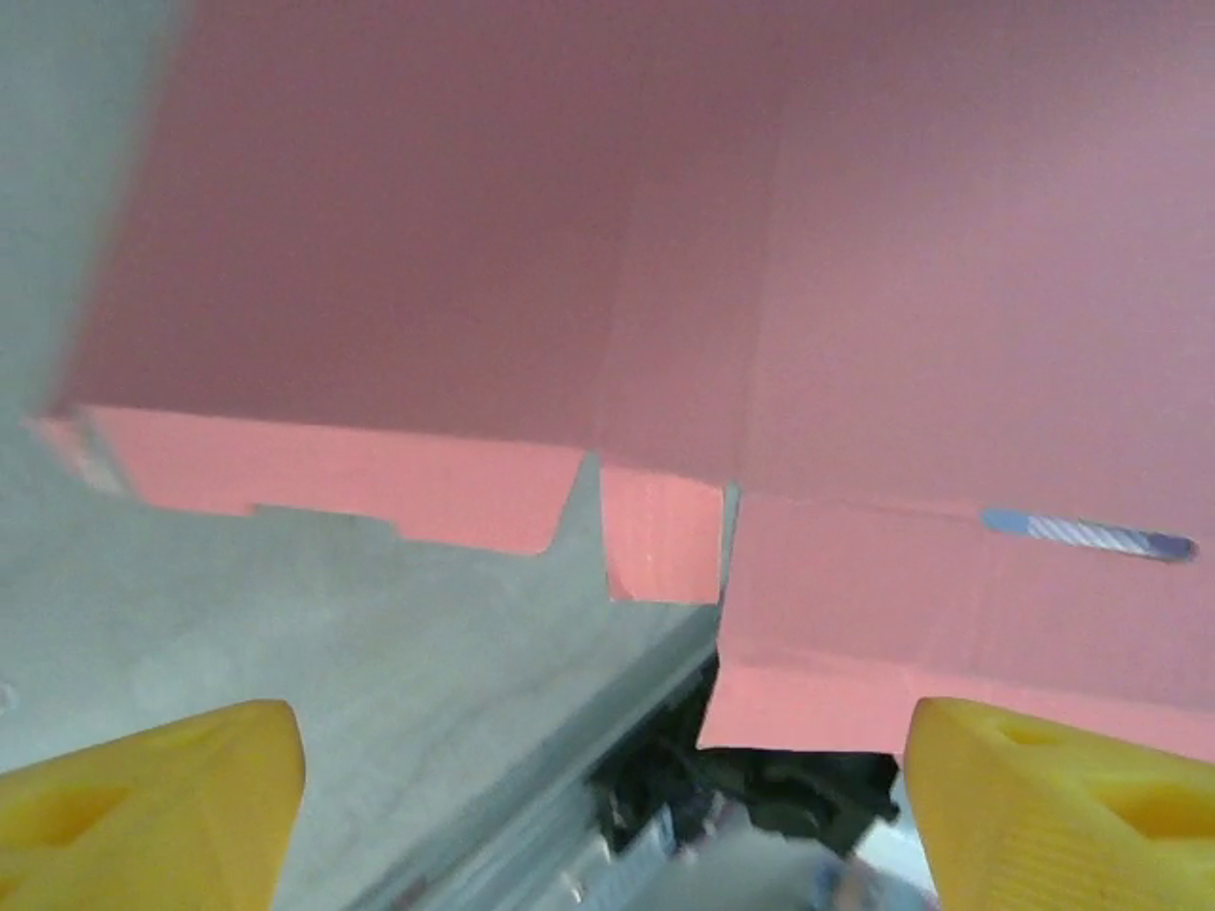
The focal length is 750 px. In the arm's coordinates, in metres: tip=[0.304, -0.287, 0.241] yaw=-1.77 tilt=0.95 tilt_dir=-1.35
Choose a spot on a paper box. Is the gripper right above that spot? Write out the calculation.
Paper box: at (866, 264)
Spot straight below the gripper: (35, 525)
Error right in the image: about 0.080 m
Error up in the image: about 0.066 m
Image right, in the arm's axes = (cos(yaw), sin(yaw)) = (cos(-1.77), sin(-1.77)) = (-0.198, -0.980)
Image up, in the arm's axes = (-sin(yaw), cos(yaw)) = (0.980, -0.198)
Move = error right * image right + error up * image up = 0.080 * (-0.198, -0.980) + 0.066 * (0.980, -0.198) = (0.049, -0.091) m
Goal = tip + move = (0.304, -0.287) + (0.049, -0.091) = (0.353, -0.378) m
Distance to move = sqrt(0.049^2 + (-0.091)^2) = 0.103 m
Lined up (within 0.02 m)? 0.103 >= 0.02, so no
